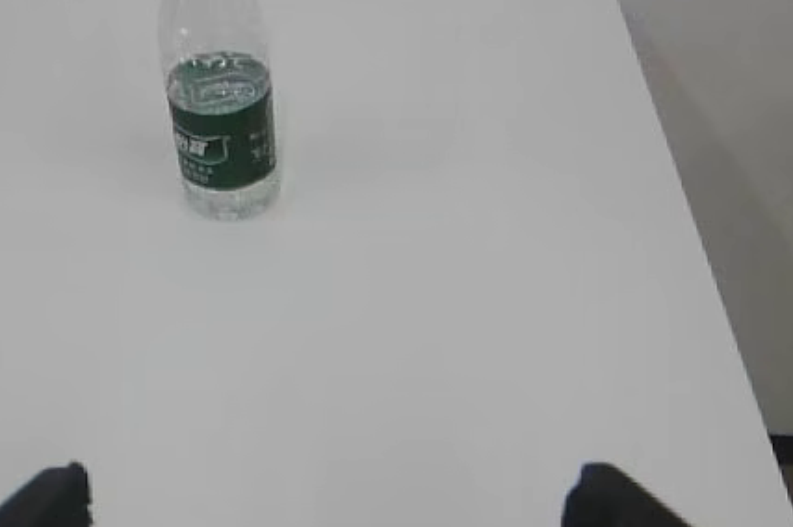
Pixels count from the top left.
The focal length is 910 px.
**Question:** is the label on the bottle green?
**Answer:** yes, dark green

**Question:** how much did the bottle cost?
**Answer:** can't tell from the photo

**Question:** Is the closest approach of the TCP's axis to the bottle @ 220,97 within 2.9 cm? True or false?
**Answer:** false

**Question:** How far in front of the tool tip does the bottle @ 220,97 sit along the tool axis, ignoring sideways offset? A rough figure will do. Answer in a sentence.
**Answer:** The fingertips would draw level with the bottle @ 220,97 after a forward move of 38 cm.

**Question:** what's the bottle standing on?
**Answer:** a plain white tabletop

